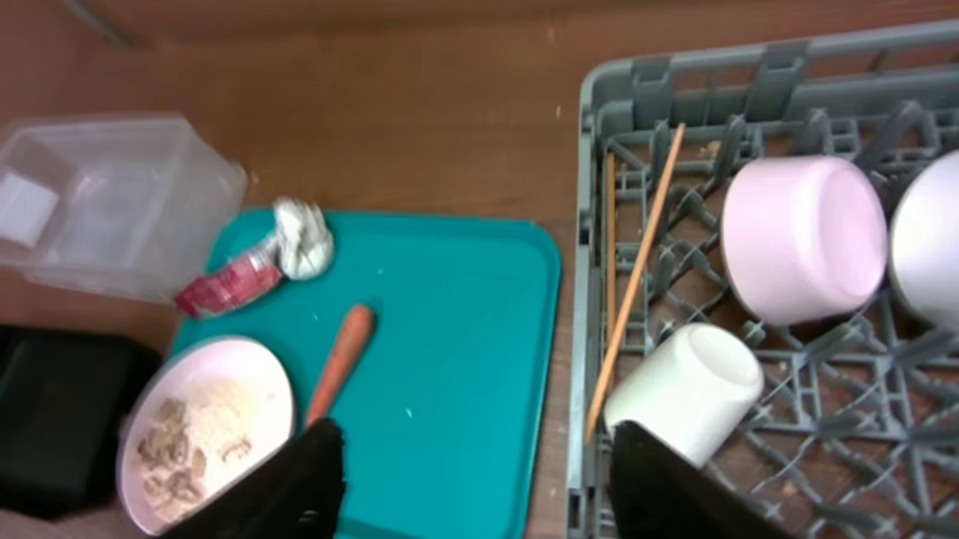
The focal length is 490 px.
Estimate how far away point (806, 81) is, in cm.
38.5
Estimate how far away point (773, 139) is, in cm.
43.2
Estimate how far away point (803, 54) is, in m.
0.362
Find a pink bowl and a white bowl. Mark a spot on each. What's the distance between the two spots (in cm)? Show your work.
Pink bowl: at (802, 241), depth ≈ 29.4 cm
White bowl: at (929, 241), depth ≈ 29.0 cm
Offset in the image plane ≈ 7.4 cm
Depth offset = 29.4 − 29.0 = 0.4 cm
Total distance = √(offset in the image plane² + depth offset²) = √(7.4² + 0.4²) = 7.4 cm
